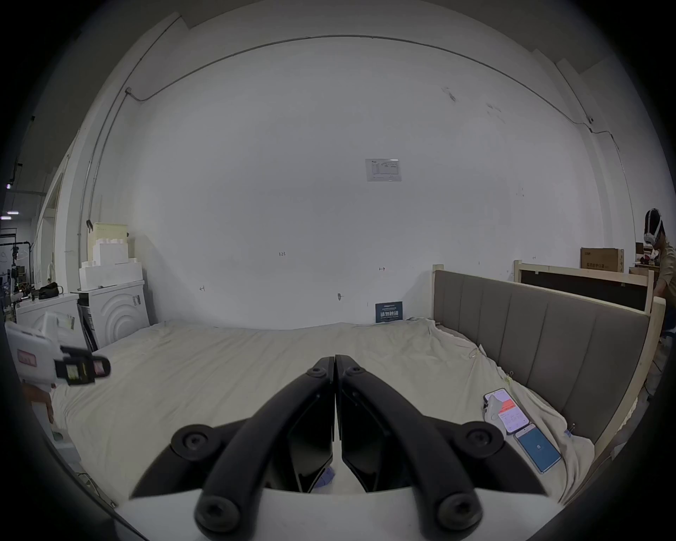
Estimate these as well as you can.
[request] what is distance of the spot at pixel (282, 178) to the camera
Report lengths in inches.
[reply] Roughly 46.0 in from the viewpoint.
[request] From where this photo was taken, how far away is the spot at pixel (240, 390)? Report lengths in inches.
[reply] 21.3 in, roughly.
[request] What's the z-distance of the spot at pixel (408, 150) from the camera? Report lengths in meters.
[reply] Somewhere near 1.149 m.
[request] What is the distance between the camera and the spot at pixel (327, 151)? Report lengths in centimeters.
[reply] The camera is 115.3 cm from the spot at pixel (327, 151).
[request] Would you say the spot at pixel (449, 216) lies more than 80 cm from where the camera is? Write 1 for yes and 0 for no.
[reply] 1
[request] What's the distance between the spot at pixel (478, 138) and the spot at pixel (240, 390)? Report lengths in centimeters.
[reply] approx 215.5 cm
